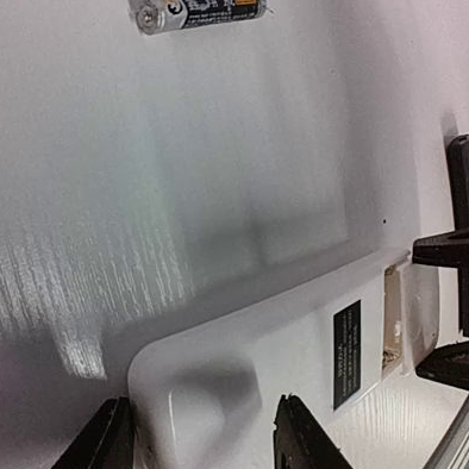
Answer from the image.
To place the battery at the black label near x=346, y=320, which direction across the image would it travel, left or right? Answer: right
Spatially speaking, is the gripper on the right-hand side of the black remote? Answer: No
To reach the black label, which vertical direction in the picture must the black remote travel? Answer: down
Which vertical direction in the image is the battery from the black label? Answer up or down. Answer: up
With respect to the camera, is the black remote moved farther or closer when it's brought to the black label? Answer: closer
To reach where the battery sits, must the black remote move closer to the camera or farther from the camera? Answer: closer
